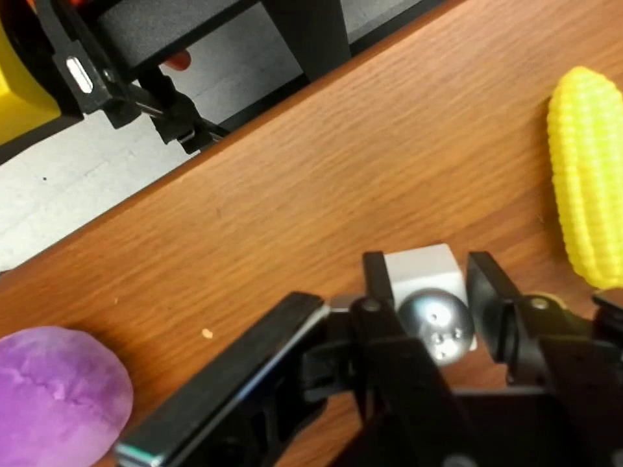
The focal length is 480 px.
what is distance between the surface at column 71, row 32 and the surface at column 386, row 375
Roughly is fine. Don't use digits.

twenty-four centimetres

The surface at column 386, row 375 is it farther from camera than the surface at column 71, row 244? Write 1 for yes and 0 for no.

0

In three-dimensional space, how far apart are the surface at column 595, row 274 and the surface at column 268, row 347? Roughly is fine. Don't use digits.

fifteen centimetres

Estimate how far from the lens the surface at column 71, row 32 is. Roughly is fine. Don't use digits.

twenty-five centimetres

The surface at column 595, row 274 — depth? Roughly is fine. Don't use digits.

eighteen centimetres

